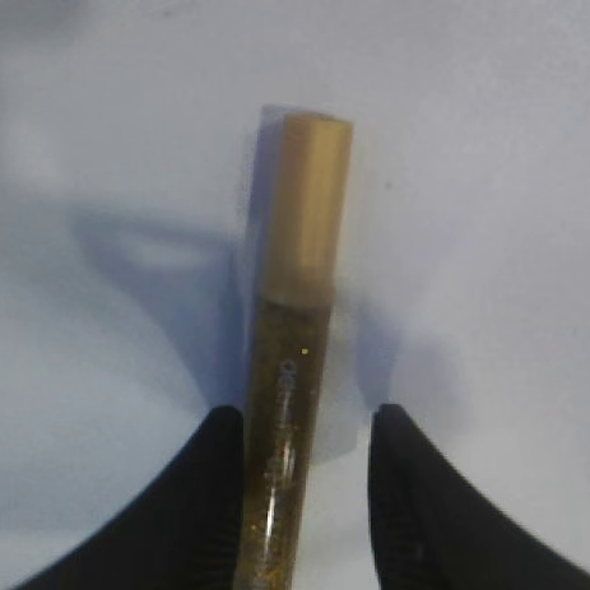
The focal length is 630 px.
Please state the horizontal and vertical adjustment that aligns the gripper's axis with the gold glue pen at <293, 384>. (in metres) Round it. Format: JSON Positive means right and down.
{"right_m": 0.00, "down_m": -0.02}
